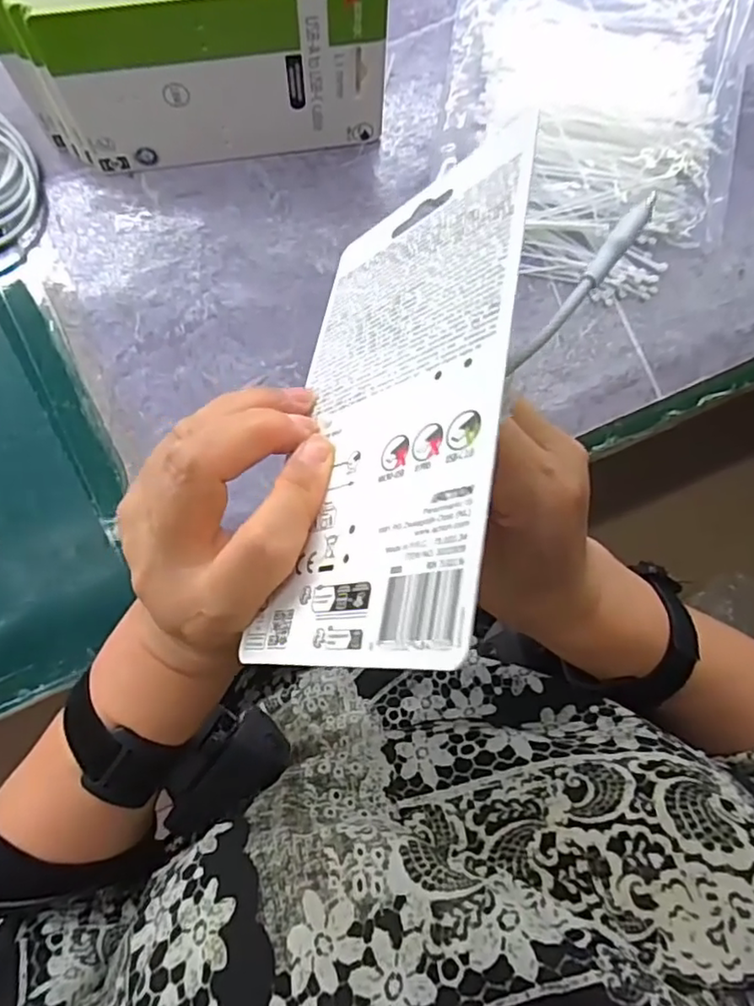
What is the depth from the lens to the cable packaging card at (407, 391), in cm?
20.0
